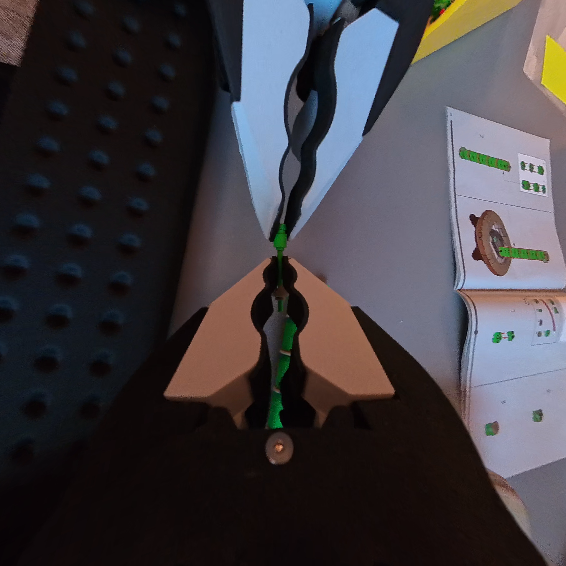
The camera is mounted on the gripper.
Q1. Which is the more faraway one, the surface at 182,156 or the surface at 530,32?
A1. the surface at 530,32

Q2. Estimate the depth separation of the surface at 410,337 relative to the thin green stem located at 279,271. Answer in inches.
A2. 3.2 in

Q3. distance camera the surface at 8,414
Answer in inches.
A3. 4.5 in

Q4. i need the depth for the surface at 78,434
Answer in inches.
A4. 4.8 in

